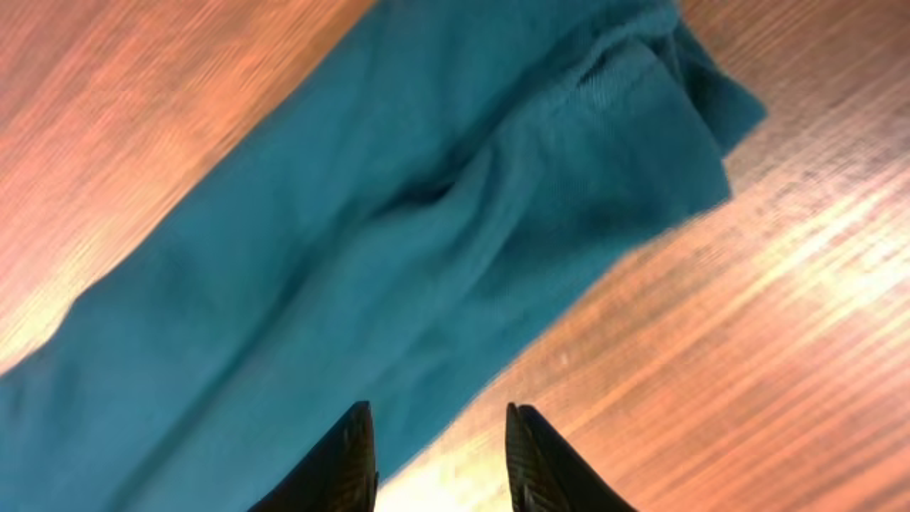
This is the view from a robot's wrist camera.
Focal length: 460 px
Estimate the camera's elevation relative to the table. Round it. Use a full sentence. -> The camera is 19cm above the table.
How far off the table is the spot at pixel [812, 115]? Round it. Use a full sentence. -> Relative to the table, the height of the spot at pixel [812, 115] is 0cm.
